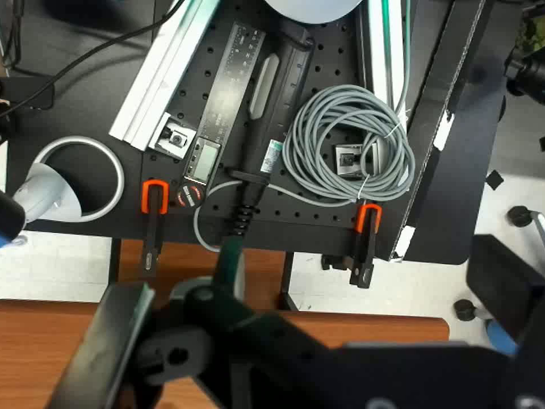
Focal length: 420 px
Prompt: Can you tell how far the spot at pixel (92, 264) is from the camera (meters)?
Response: 1.233 m from the camera.

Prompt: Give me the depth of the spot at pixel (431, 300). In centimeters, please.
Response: I'd estimate 158.7 cm.

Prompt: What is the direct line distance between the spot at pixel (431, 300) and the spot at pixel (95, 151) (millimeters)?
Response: Looks like 1440 mm.

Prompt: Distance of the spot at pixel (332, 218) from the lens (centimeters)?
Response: I'd say 54.8 cm.

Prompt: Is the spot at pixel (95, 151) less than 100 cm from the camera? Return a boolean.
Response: true

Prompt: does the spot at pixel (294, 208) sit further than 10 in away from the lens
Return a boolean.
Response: true

